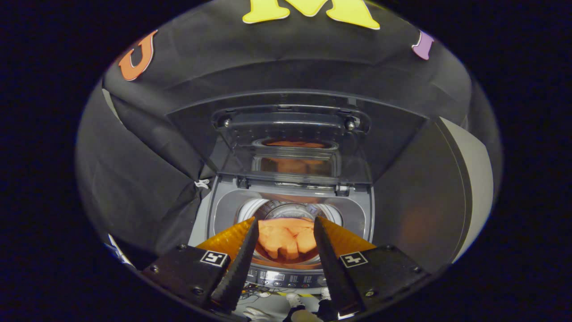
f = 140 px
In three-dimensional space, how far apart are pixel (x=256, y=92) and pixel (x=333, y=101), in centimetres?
8.1cm
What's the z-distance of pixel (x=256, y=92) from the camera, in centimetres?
13.2cm
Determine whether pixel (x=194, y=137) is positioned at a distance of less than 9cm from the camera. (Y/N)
N
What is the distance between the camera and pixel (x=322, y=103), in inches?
5.4in
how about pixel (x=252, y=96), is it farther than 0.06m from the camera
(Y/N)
Y
